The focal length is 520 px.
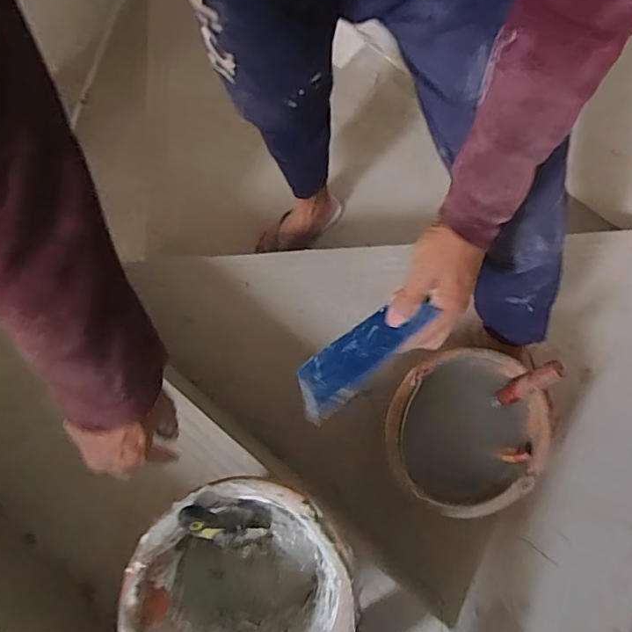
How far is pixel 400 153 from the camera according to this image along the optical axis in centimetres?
122.7

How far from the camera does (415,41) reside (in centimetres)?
47.7

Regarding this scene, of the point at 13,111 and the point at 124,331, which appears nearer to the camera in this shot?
the point at 13,111

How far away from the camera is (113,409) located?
0.426 metres

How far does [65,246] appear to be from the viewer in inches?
14.24

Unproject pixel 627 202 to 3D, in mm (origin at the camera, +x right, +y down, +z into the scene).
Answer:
(627, -227, 980)

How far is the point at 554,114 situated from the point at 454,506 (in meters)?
0.548

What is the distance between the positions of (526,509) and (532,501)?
0.046 ft

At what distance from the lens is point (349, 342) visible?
20.33 inches

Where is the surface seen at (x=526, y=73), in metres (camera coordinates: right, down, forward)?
(0.156, -0.178, 0.371)

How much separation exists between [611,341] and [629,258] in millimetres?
185

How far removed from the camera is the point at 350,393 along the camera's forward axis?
45.5 centimetres

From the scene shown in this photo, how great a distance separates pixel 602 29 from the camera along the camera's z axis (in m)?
0.331

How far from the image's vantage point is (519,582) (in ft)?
1.979

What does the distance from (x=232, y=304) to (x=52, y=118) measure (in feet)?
2.238

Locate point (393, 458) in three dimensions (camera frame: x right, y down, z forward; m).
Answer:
(0.118, 0.211, 0.755)

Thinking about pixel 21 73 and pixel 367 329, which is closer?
pixel 21 73

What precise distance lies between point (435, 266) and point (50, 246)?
0.284m

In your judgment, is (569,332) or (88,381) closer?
(88,381)

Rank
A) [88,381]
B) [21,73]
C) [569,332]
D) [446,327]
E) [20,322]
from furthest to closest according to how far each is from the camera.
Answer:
[569,332]
[446,327]
[88,381]
[20,322]
[21,73]

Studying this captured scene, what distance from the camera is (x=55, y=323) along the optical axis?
0.377 m

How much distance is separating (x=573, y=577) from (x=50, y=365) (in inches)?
20.75

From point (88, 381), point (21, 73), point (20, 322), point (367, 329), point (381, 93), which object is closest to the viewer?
point (21, 73)
